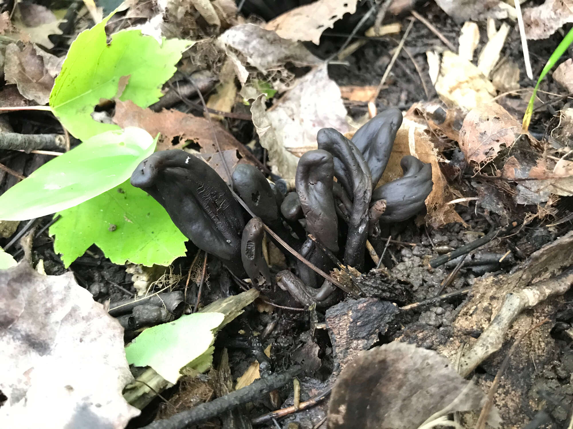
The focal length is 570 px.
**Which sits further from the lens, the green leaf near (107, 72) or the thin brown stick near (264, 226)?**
The green leaf

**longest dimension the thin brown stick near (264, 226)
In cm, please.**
8.7 cm

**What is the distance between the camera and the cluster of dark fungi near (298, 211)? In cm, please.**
18.0 cm

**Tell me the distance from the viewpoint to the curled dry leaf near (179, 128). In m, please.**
0.220 m

